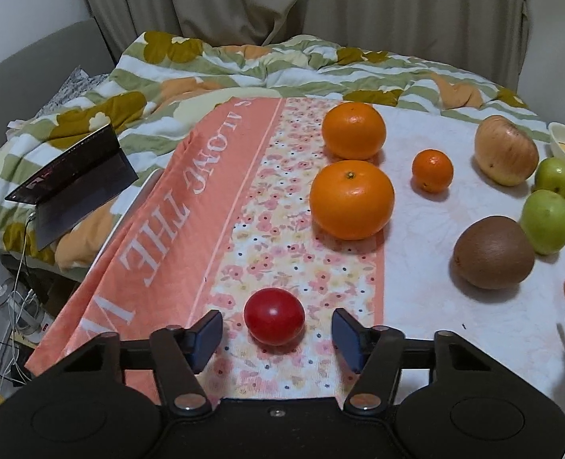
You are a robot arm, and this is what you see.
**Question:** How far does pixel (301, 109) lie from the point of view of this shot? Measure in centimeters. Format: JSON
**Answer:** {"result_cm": 34.1}

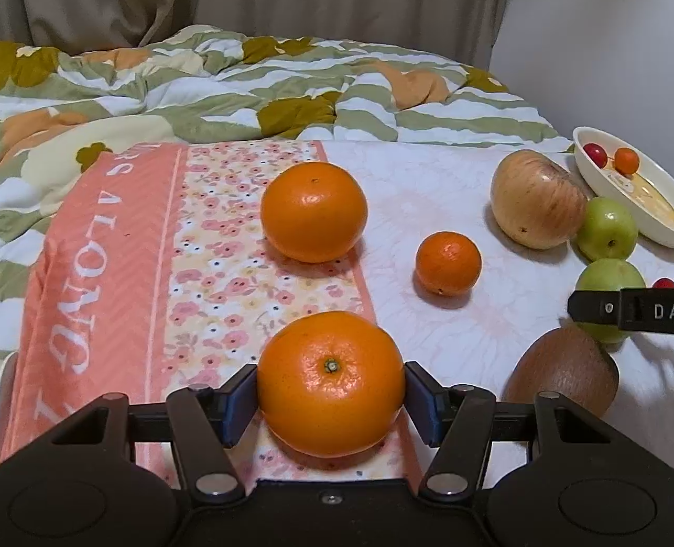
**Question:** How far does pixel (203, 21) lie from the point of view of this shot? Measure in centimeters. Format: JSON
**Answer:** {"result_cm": 106.8}

